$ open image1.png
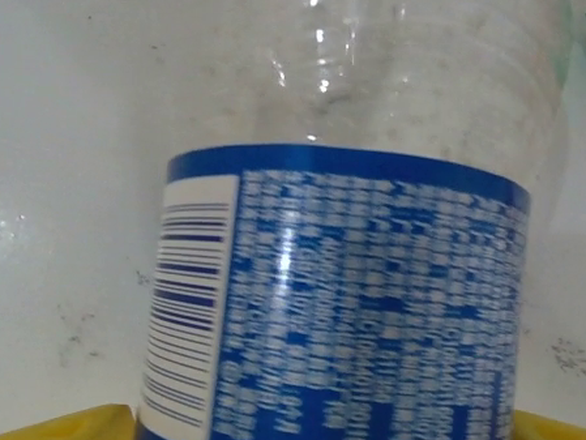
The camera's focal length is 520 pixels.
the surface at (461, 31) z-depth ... 12.3 cm
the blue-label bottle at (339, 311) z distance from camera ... 5.9 cm
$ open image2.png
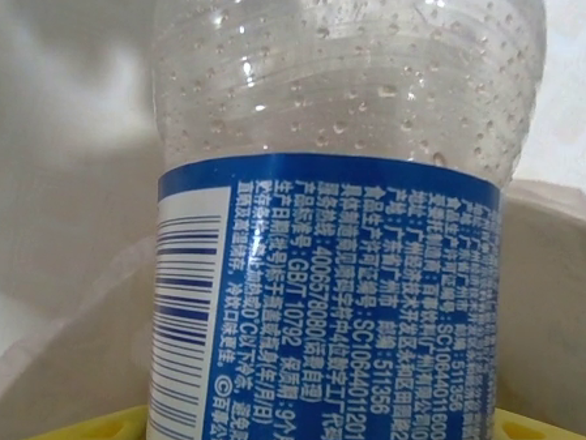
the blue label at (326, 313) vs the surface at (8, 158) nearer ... The blue label at (326, 313)
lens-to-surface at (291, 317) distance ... 6.0 cm
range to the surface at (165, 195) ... 7.7 cm
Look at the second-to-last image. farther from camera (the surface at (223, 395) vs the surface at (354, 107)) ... The surface at (354, 107)
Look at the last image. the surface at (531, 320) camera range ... 21.0 cm
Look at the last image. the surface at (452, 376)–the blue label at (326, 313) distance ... 1.9 cm
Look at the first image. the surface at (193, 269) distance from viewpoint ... 6.6 cm
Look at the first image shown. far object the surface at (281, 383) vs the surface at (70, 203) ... The surface at (70, 203)
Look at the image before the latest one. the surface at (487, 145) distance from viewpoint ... 12.0 cm
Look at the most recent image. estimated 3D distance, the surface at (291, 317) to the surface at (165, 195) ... 2.9 cm
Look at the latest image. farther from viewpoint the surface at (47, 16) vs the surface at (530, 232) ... The surface at (47, 16)
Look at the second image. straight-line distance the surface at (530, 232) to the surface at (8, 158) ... 27.5 cm
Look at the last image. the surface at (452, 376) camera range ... 6.3 cm
